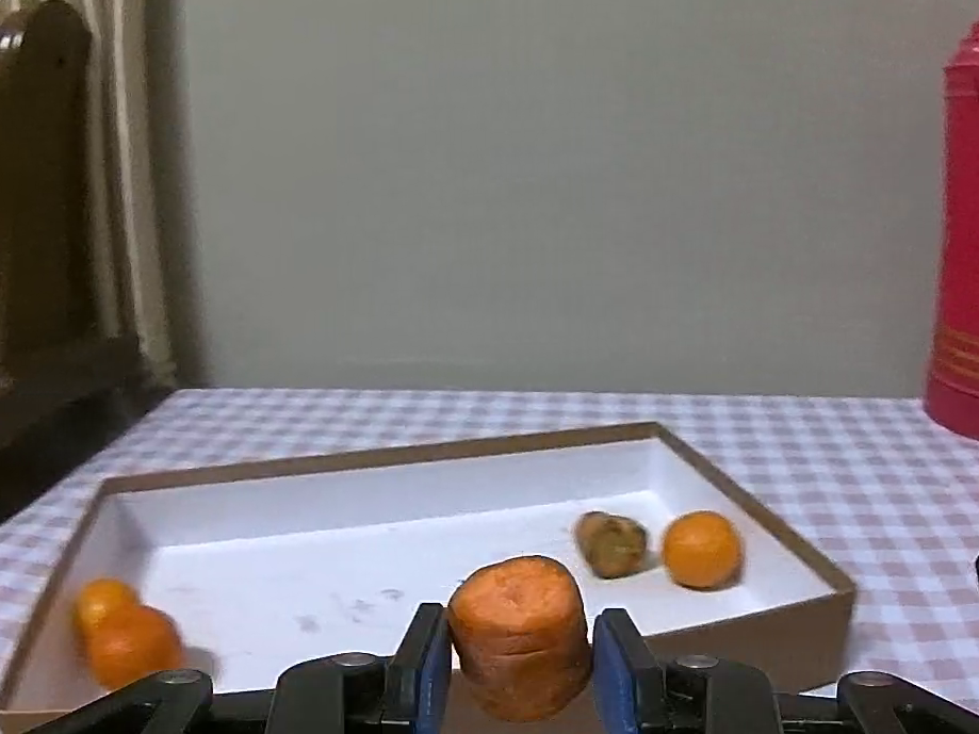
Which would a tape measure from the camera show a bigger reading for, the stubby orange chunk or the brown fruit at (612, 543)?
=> The brown fruit.
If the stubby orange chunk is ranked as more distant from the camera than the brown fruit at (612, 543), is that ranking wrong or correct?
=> Wrong.
